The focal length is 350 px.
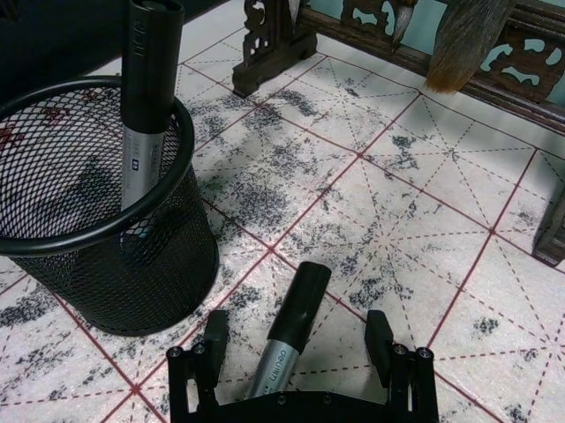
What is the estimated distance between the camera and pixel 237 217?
21.9 cm

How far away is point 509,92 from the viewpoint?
20.0cm

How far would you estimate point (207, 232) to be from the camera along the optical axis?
0.179 metres

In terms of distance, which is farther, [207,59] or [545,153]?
[207,59]

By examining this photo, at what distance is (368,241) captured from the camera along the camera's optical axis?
20.9cm

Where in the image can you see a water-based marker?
[287,339]

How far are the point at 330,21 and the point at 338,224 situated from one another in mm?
147

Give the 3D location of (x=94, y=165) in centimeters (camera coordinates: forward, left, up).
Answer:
(23.6, 12.7, 3.2)

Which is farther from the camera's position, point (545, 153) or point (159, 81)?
point (545, 153)

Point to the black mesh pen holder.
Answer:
(190,168)

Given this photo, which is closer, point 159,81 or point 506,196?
point 159,81

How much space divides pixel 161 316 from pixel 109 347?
0.107 ft

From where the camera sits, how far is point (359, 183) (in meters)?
0.235

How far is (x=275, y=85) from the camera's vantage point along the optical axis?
0.300 m

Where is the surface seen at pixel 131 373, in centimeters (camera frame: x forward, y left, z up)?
(16.6, 7.2, -7.8)

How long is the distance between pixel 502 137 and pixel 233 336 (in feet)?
0.800

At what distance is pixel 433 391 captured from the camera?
11.9cm

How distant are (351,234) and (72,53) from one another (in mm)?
316

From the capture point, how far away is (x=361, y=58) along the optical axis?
12.68 inches
